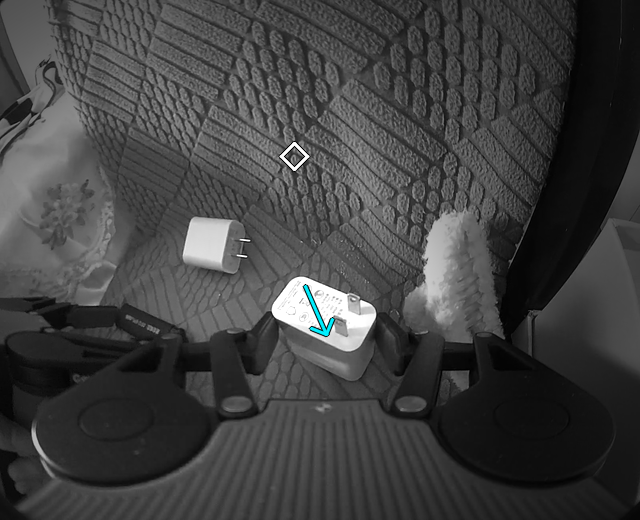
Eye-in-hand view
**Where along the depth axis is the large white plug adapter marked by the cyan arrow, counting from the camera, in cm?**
11.4

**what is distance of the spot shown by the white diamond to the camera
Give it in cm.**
16.5

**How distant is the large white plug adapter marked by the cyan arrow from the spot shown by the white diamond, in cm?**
10.2

